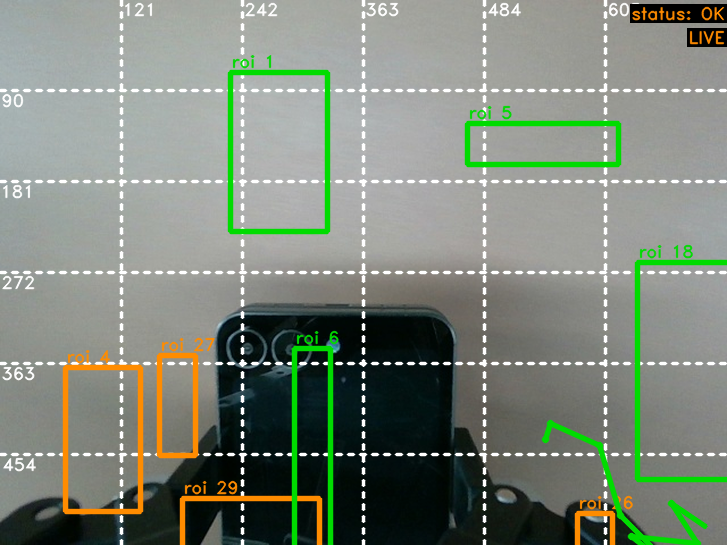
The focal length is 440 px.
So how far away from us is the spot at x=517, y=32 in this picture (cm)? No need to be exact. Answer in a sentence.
The camera sees the spot at x=517, y=32 at a depth of 18 centimetres.
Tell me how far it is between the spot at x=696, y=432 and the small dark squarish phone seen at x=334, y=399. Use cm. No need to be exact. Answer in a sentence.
The small dark squarish phone seen at x=334, y=399 lies at a distance from the spot at x=696, y=432 of about 18 centimetres.
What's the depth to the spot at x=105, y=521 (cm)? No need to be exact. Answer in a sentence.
From the lens, the spot at x=105, y=521 is about 11 centimetres away.
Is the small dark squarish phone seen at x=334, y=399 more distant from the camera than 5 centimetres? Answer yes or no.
yes
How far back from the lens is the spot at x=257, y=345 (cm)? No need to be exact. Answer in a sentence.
The range from the camera to the spot at x=257, y=345 is 13 centimetres.
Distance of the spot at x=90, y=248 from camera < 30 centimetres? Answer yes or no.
yes
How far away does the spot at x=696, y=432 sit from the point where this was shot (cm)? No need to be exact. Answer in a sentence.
Along the camera's viewing axis, the spot at x=696, y=432 is 20 centimetres out.
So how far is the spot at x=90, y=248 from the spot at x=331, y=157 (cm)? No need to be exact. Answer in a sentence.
The segment joining the spot at x=90, y=248 and the spot at x=331, y=157 has a length of 12 centimetres.
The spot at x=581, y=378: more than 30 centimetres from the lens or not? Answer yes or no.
no
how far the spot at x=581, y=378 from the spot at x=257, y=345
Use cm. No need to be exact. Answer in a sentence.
The estimated distance from the spot at x=257, y=345 to the spot at x=581, y=378 is 15 centimetres.
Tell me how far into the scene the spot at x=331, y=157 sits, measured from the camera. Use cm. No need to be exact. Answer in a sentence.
The camera sees the spot at x=331, y=157 at a depth of 19 centimetres.
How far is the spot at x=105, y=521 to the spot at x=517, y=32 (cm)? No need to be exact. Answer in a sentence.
The estimated distance from the spot at x=517, y=32 to the spot at x=105, y=521 is 22 centimetres.
